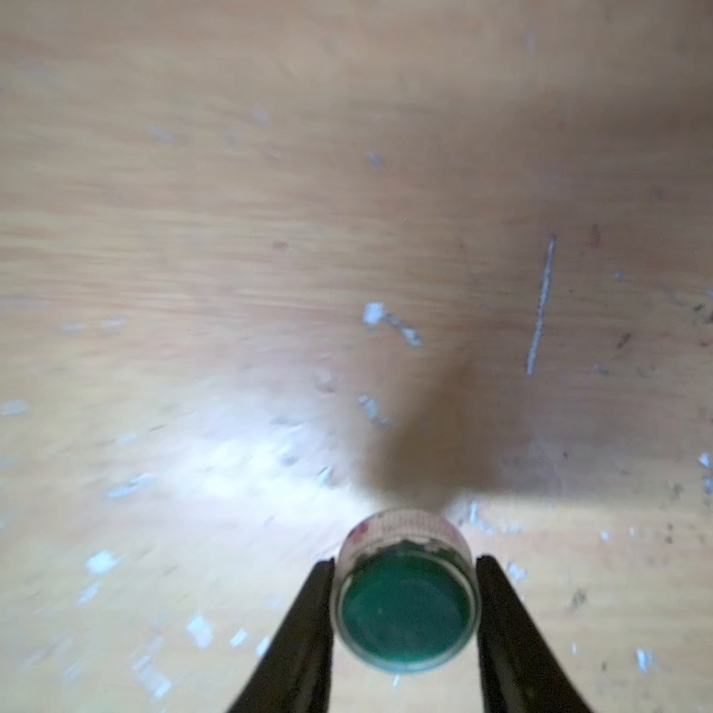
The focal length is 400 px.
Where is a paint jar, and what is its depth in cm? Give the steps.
Position in the image: (404, 590)
Endpoints: (332, 590), (478, 590)
Size in pixels = 478 − 332 = 146 px
Real size ≈ 2.9 cm
Distance from the camera = focal length × real size ÷ size in pixels = 400 × 2.9 ÷ 146 = 7.9 cm
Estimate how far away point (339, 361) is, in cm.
10.4
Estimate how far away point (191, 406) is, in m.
0.110
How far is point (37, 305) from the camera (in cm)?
10.4
